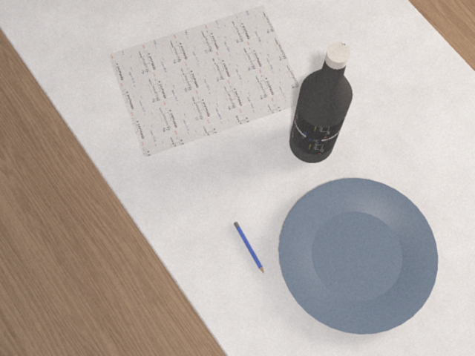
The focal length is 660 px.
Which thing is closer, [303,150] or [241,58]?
[303,150]

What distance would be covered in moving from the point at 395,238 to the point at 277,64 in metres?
0.366

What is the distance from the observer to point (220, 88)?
3.764 feet

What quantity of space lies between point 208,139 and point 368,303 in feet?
1.231

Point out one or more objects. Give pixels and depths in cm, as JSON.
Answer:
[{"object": "bottle", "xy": [321, 107], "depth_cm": 91.5}]

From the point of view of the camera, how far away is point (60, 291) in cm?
174.0

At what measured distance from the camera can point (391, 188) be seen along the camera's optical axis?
3.513ft

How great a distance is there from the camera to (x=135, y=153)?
3.628ft

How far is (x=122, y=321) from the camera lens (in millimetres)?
1716

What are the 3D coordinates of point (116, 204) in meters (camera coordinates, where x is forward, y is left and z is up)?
(1.821, 0.337, -0.073)

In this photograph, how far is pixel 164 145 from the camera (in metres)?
1.111

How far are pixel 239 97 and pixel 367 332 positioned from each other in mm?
447

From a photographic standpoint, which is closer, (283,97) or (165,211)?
(165,211)

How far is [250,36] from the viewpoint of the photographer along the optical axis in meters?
1.182

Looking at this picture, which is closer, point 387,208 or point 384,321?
point 384,321

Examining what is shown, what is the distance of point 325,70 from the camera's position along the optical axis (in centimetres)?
86.1

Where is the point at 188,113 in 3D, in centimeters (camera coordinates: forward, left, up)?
(113.1, 8.4, 11.2)

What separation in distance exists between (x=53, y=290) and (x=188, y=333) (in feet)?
1.247
